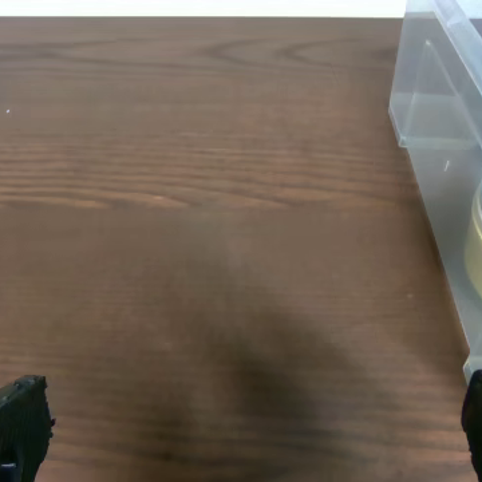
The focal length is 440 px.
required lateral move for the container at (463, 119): right
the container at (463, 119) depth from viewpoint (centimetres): 24.6
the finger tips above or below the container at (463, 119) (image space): below
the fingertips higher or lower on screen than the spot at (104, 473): higher
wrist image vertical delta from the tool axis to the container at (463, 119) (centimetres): up 2.6
